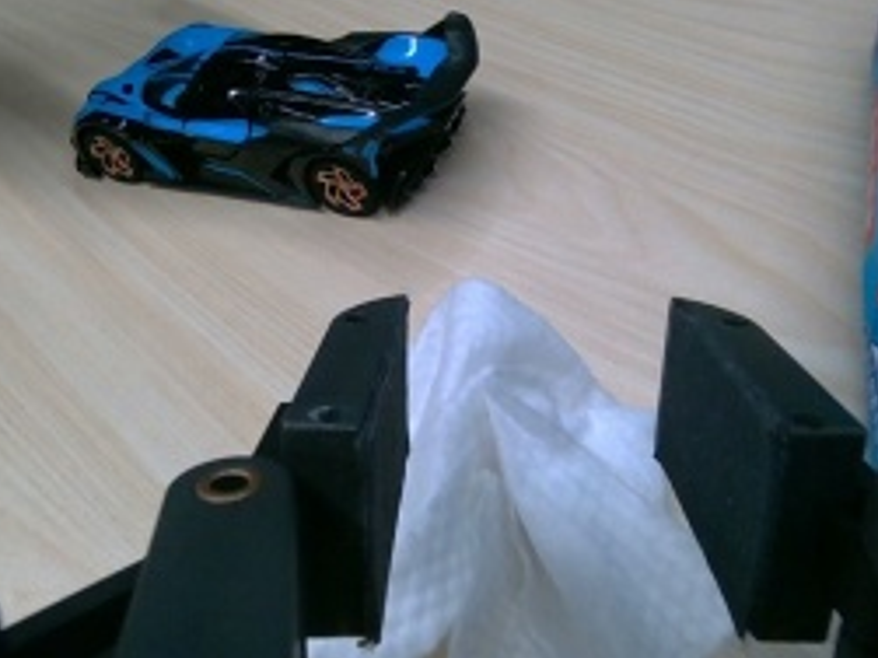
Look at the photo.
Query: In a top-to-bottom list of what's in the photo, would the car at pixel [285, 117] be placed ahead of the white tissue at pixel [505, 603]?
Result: Yes
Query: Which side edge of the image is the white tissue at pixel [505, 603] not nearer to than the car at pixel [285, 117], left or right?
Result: Left
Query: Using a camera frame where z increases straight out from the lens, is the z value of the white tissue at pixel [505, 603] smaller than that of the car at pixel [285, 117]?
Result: Yes
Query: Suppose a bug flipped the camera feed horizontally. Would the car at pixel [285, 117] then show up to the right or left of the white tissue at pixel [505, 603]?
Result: Right
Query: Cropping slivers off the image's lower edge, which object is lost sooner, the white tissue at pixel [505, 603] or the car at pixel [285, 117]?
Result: The white tissue
